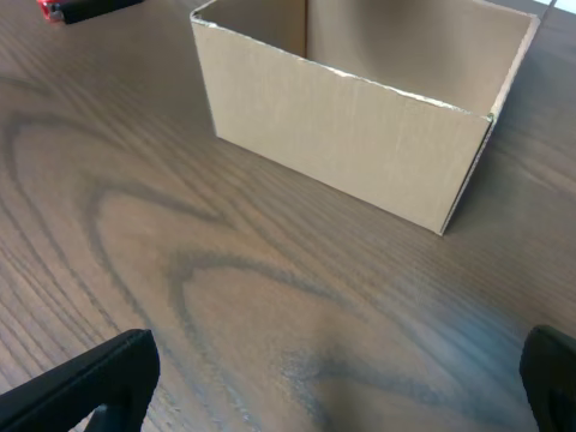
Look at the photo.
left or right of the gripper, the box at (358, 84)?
right

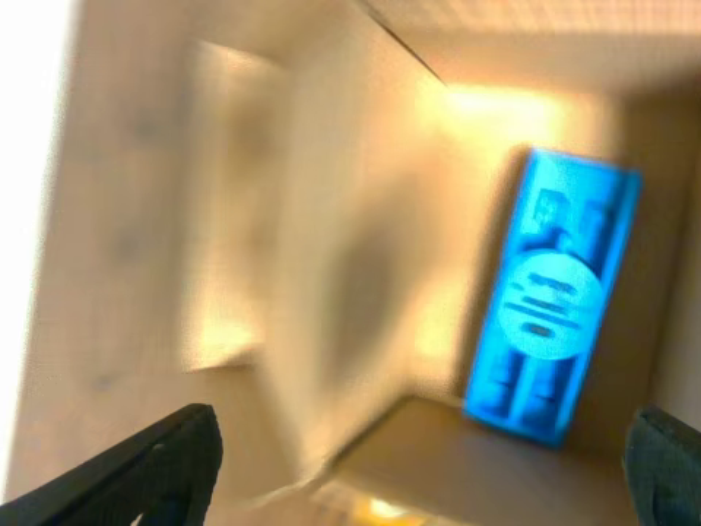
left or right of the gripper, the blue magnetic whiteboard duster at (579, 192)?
right

